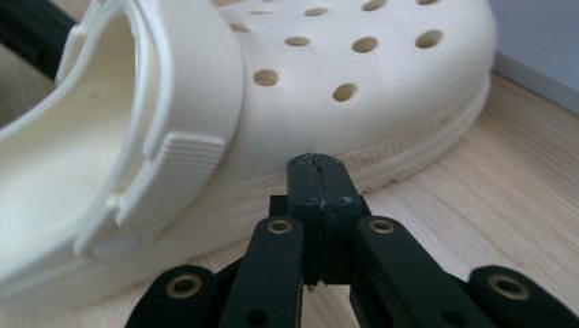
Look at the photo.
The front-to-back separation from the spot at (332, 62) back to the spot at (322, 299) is 2.9 cm.
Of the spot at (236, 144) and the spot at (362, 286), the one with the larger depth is the spot at (236, 144).
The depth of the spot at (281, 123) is 9.3 cm.
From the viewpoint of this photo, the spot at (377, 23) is 11.9 cm away.
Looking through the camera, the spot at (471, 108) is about 14.1 cm away.
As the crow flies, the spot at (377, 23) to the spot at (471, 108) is 6.3 cm.
